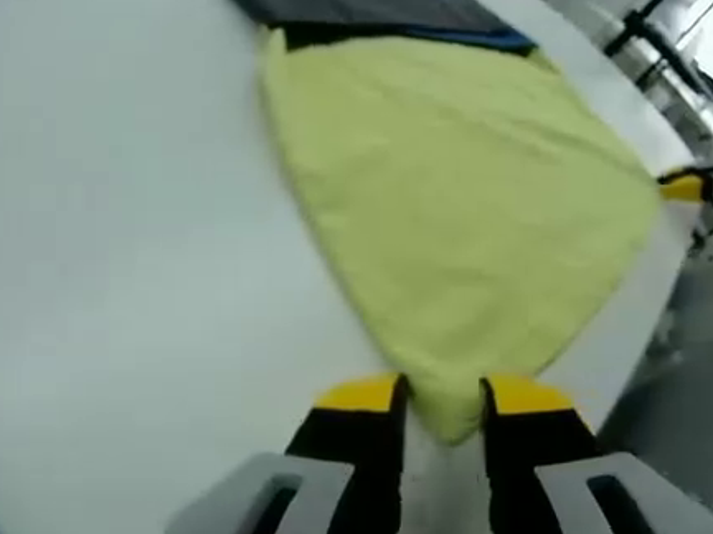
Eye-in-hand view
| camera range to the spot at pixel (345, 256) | 14.6 cm |
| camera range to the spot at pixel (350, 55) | 21.0 cm |
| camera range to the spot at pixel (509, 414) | 8.6 cm |
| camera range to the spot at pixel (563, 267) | 17.9 cm |
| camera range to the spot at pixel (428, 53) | 24.2 cm |
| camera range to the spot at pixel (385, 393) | 10.2 cm |
